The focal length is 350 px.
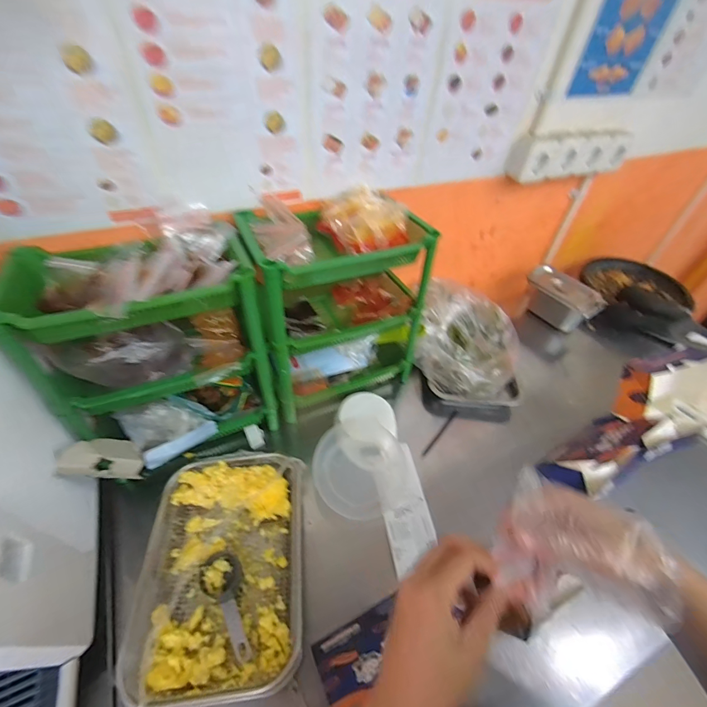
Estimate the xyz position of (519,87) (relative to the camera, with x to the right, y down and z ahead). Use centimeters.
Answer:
(30.3, -48.6, 63.9)

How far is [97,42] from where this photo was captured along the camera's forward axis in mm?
395

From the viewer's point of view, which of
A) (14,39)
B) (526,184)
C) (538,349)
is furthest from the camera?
(538,349)

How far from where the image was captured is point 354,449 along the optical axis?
0.645m

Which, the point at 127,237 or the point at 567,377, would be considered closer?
the point at 127,237

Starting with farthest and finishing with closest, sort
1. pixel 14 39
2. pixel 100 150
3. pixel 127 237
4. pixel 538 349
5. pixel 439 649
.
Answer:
1. pixel 538 349
2. pixel 127 237
3. pixel 100 150
4. pixel 14 39
5. pixel 439 649

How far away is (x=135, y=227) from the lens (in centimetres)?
52.7

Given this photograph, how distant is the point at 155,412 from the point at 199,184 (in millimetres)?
350

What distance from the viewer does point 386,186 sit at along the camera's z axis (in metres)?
0.667

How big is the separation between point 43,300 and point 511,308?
1140mm

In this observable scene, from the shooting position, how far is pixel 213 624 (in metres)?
0.469

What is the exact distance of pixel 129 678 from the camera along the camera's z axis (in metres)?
0.397

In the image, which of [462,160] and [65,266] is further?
[462,160]

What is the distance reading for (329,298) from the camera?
28.93 inches

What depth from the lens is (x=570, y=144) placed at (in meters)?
0.715

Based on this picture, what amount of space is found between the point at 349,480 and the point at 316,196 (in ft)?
1.658

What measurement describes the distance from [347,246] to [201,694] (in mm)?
611

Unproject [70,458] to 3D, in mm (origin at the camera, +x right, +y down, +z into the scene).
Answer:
(-370, 137, 457)

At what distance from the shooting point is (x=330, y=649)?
1.480ft

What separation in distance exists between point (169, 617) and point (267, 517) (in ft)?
0.543

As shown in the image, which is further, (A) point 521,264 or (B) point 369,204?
(A) point 521,264

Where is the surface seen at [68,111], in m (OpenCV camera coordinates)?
(-0.344, -0.293, 0.423)

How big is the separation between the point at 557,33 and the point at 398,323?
567 millimetres
